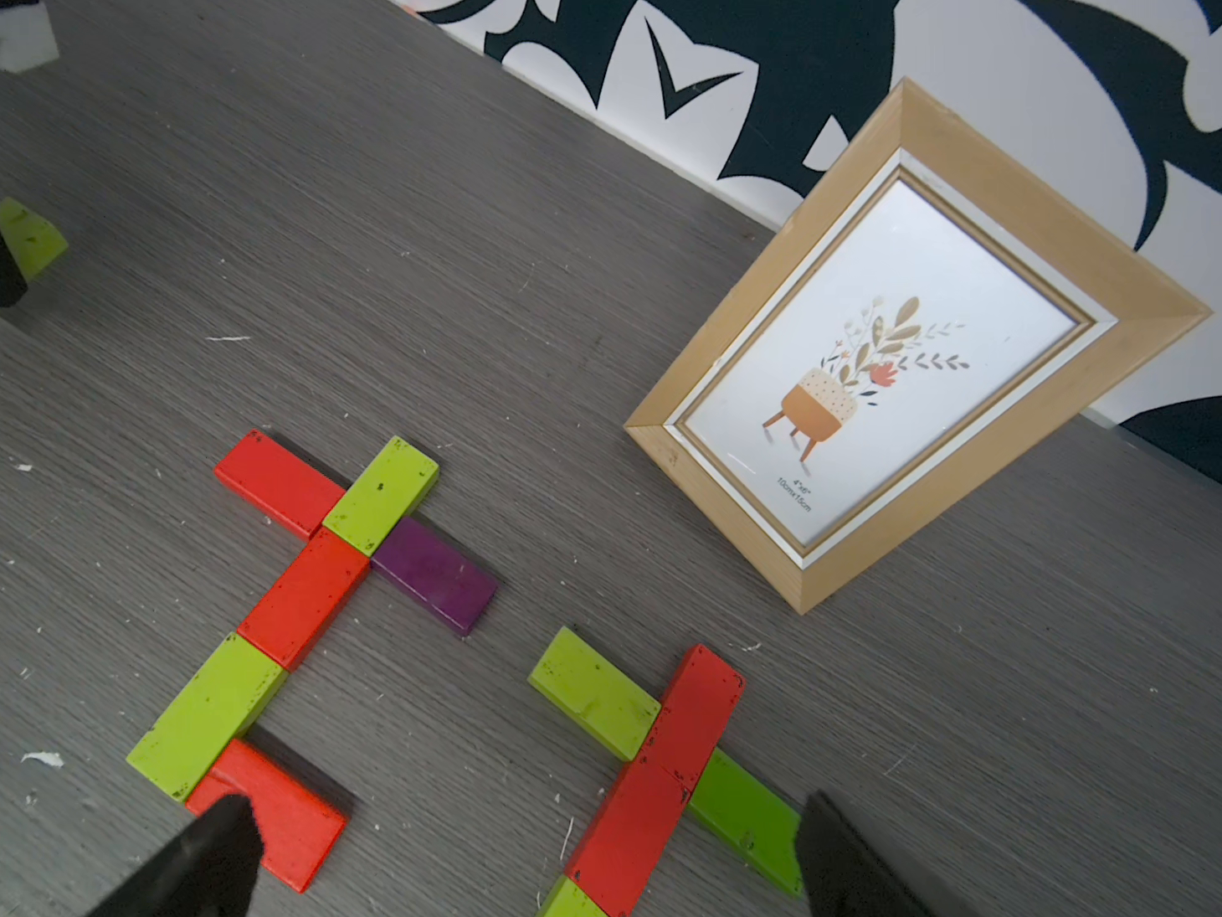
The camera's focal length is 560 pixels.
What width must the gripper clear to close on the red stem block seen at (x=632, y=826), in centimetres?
Around 3.2 centimetres
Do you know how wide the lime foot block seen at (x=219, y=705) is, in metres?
Around 0.029 metres
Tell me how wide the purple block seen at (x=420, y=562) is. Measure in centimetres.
Around 2.9 centimetres
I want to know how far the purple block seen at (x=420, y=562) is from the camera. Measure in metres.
Around 0.279 metres
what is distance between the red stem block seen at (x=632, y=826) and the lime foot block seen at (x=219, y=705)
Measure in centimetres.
Around 18.5 centimetres
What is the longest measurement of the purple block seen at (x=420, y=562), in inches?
Around 2.3 inches
